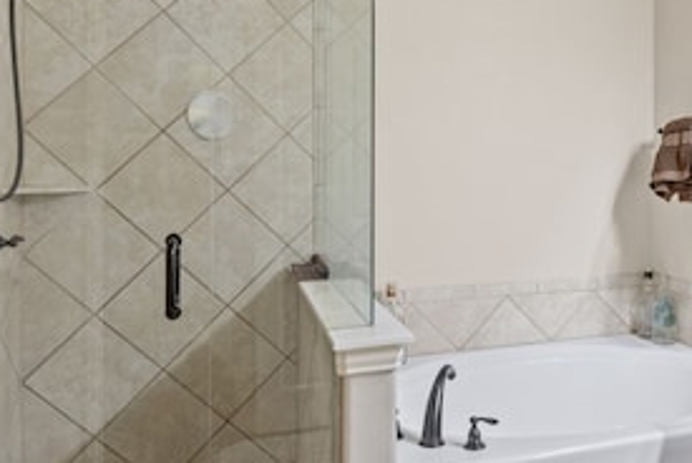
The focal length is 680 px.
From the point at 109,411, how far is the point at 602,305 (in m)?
1.79

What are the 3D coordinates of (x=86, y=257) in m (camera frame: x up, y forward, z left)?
(-0.05, 1.87, 0.61)

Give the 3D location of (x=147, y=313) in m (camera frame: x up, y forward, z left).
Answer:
(-0.20, 1.89, 0.47)

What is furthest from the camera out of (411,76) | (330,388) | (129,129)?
(411,76)

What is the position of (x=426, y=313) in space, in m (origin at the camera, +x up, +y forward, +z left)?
(-0.30, 2.56, -0.32)

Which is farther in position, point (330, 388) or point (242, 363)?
point (242, 363)

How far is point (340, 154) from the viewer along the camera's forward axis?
173 centimetres

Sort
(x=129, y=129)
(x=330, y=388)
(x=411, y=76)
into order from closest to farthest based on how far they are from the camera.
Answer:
1. (x=330, y=388)
2. (x=129, y=129)
3. (x=411, y=76)

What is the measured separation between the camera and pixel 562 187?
2.62 meters

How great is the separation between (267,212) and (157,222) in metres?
0.27

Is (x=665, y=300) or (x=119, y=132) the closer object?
(x=119, y=132)

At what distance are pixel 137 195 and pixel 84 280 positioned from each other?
244 mm

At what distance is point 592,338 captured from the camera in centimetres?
268

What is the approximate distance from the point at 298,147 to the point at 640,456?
1.22 metres

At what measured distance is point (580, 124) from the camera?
8.58 ft

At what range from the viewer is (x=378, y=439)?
58.6 inches

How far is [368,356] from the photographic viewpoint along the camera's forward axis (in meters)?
1.44

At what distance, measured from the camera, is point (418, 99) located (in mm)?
2497

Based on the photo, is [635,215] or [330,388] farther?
[635,215]

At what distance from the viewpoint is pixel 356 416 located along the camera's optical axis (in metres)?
1.47

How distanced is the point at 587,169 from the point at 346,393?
1635 mm

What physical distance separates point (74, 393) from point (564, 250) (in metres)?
1.72

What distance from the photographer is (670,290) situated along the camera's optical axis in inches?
102
